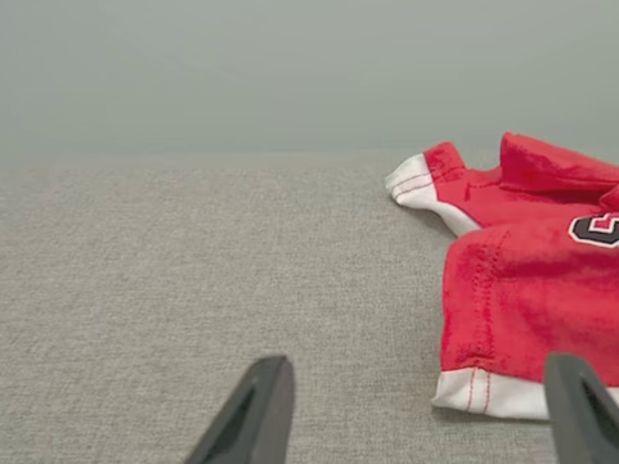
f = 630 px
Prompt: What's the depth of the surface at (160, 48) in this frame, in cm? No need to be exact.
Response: ~71cm

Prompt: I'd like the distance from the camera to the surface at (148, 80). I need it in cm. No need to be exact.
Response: ~72cm

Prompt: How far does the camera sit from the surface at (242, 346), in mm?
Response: ~246mm

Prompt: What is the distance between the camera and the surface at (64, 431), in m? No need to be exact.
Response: ~0.22m

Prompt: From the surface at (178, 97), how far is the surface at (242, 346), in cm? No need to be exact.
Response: ~53cm

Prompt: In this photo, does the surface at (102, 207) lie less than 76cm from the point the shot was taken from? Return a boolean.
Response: True

